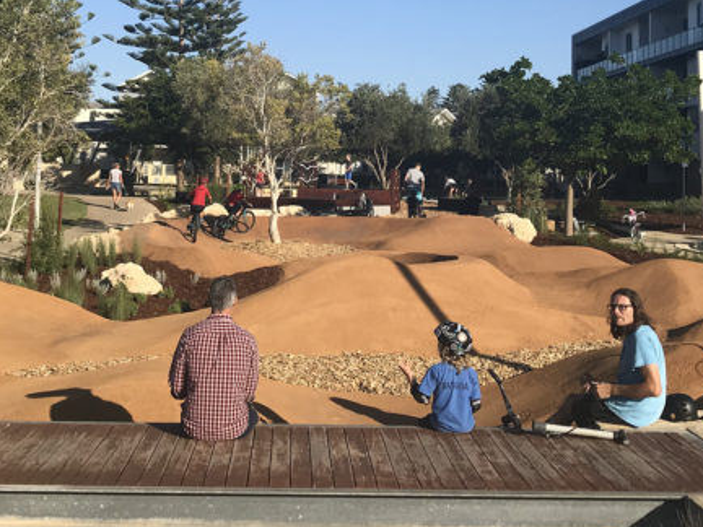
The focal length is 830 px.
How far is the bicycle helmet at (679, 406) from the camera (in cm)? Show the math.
Endpoints: (662, 417), (700, 417)
Actual size ≈ 33.3 cm
Size in pixels = 700 − 662 = 38 px
Distance = focal length × actual size / size in pixels = 830 × 33.3 / 38 = 727.3 cm
